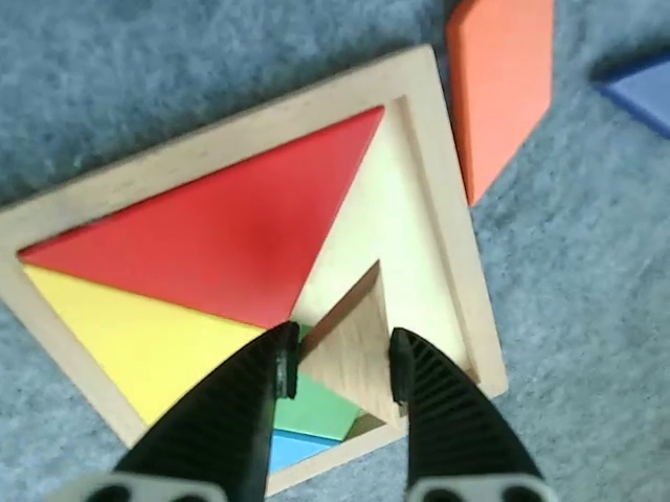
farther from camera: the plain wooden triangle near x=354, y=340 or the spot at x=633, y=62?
The spot at x=633, y=62 is the farther one.

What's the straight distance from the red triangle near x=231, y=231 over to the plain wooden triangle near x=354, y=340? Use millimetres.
Close to 41 mm.

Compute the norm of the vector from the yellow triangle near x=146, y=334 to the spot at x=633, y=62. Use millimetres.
Around 157 mm, point to point.

